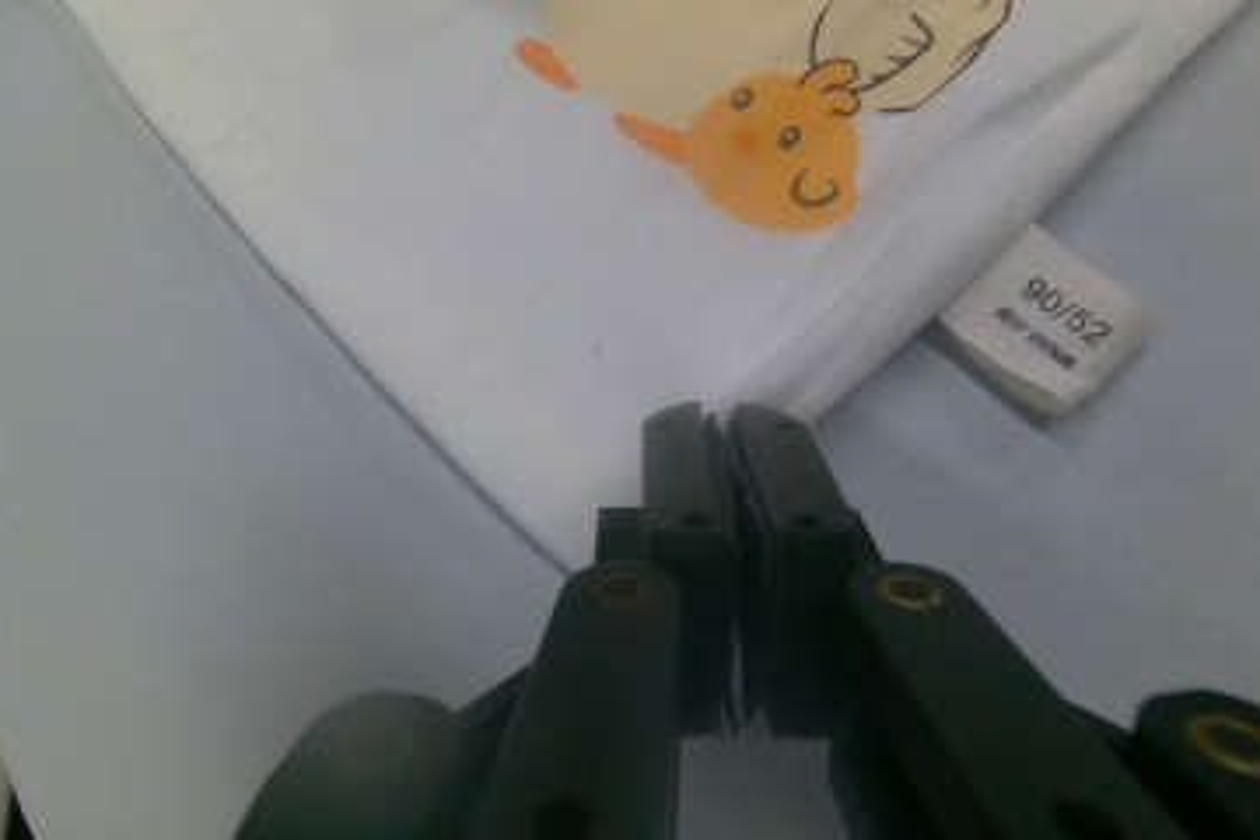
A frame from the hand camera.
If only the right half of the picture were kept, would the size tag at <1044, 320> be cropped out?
No.
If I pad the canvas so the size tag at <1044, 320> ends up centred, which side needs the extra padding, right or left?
Right.
